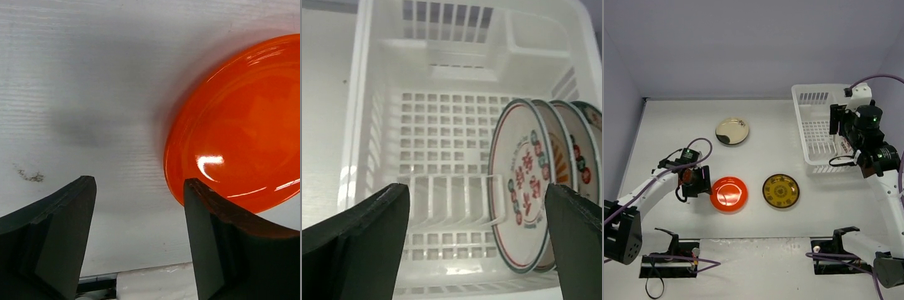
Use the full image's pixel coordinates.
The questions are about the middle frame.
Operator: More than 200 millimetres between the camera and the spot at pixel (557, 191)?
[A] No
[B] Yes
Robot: A
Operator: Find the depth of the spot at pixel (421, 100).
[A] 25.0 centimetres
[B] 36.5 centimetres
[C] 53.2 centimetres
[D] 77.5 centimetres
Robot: C
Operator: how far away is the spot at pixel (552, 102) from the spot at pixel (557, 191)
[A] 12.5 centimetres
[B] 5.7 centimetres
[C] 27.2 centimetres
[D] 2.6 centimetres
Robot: C
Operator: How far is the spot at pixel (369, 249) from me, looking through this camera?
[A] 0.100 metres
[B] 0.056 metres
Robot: A
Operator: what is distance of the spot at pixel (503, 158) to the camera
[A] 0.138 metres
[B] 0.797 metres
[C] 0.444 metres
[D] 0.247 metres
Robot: C
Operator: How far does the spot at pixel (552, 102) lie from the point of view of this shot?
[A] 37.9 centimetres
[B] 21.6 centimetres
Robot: A
